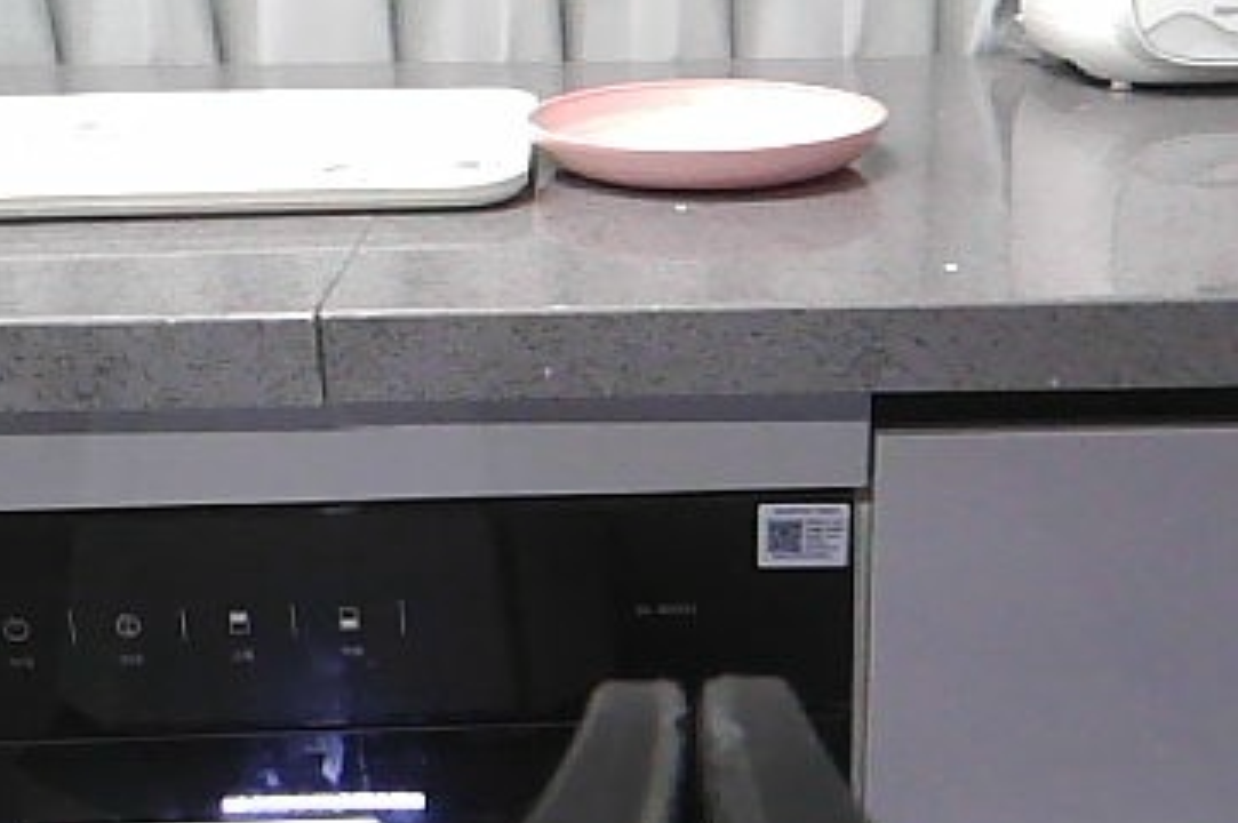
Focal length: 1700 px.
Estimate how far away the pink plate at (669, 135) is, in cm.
91.5
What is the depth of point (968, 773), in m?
0.81
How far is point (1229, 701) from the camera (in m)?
0.78
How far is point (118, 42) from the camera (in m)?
1.29
